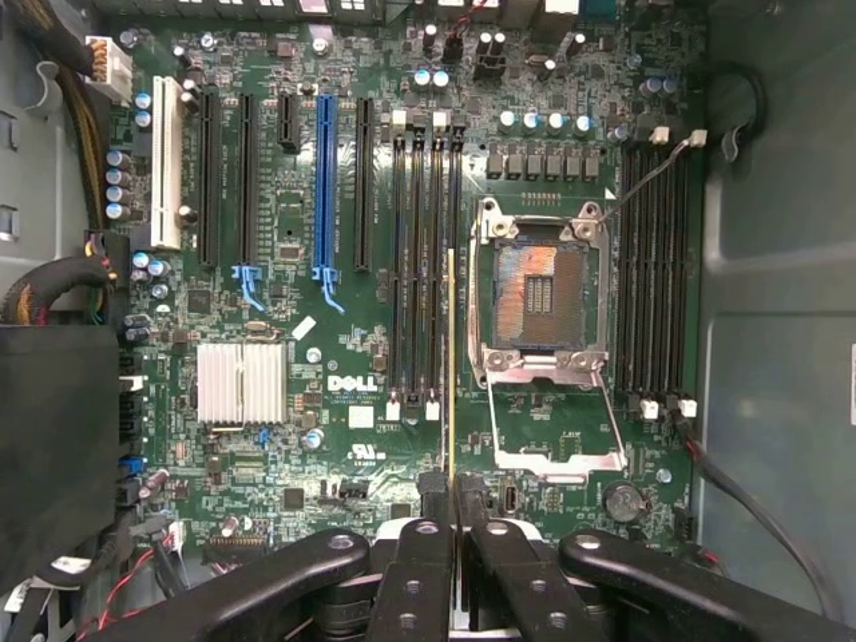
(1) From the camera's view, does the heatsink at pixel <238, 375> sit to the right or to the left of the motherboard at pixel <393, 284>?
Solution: Left
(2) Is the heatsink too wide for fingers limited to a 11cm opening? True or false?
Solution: False
